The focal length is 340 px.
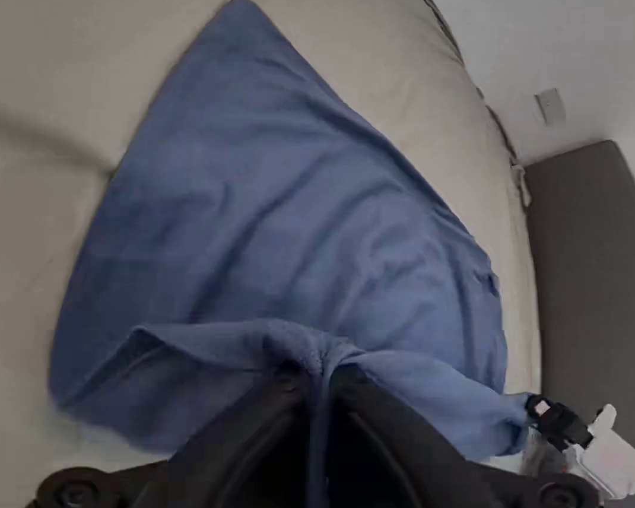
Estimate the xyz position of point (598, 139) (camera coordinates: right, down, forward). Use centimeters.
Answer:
(123.0, -46.0, 107.4)

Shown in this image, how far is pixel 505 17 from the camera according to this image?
0.834 m

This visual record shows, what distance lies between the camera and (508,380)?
2.065 ft

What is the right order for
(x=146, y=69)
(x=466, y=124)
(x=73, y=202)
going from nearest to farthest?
(x=73, y=202), (x=146, y=69), (x=466, y=124)

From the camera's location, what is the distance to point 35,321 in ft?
0.395

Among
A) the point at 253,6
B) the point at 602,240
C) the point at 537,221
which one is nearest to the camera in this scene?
the point at 253,6

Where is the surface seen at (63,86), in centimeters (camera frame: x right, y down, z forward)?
(-14.4, -8.9, 13.7)

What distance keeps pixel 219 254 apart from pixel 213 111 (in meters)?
0.098

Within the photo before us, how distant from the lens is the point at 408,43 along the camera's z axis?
575 millimetres

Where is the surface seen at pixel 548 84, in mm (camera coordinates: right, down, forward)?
(891, -625, 980)

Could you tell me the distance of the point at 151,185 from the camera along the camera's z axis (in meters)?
0.170

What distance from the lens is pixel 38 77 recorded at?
126 millimetres

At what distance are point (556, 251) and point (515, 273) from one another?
1.271ft

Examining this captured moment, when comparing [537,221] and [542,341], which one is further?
[537,221]

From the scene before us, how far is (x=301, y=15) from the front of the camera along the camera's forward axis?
32.1 centimetres

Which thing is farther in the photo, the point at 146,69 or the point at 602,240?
the point at 602,240

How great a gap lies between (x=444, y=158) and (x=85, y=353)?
58.7cm

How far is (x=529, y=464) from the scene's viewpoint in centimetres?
68.5

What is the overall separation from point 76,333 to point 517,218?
120.3cm

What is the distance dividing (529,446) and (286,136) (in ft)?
3.379

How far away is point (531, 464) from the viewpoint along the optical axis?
67.9cm

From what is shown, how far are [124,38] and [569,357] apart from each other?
47.91 inches

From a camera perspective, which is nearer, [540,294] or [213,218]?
[213,218]
